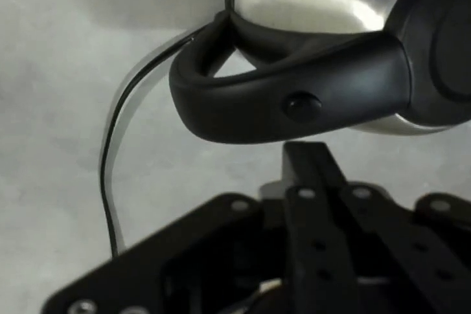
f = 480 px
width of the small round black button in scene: 1.5 cm
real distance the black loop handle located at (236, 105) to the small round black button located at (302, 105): 3.1 cm
